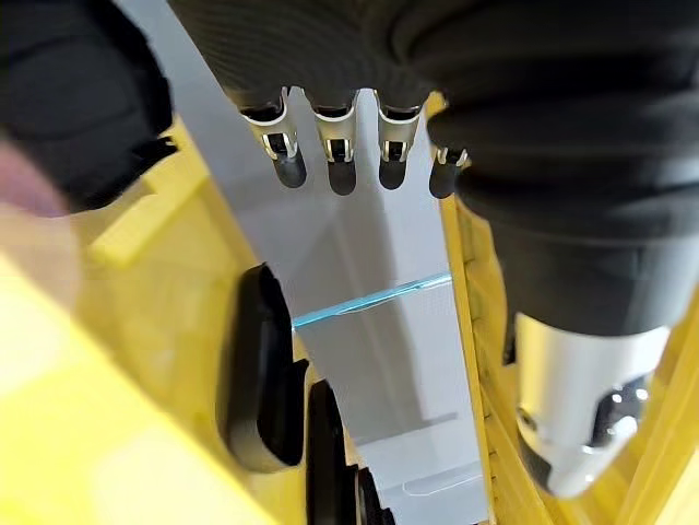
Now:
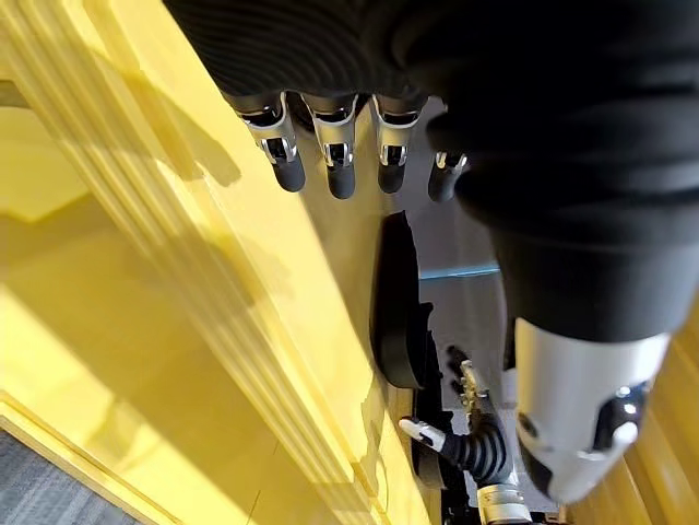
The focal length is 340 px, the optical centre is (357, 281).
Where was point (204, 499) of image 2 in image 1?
out of view
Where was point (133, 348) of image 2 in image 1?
out of view
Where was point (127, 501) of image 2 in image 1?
out of view
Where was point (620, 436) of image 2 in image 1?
on the gripper
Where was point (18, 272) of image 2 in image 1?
out of view
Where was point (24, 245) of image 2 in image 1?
out of view
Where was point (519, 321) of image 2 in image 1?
on the gripper
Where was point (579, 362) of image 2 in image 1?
on the gripper
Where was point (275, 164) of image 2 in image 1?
on the gripper
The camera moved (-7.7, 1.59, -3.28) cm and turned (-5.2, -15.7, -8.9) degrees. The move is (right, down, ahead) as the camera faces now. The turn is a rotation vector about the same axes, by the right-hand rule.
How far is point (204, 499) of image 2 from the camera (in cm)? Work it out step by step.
Match in image 1: out of view, so can't triangulate
Depth by eye ≈ 57.4 cm
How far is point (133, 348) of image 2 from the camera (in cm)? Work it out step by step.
Match in image 1: out of view, so can't triangulate
Depth by eye ≈ 48.1 cm
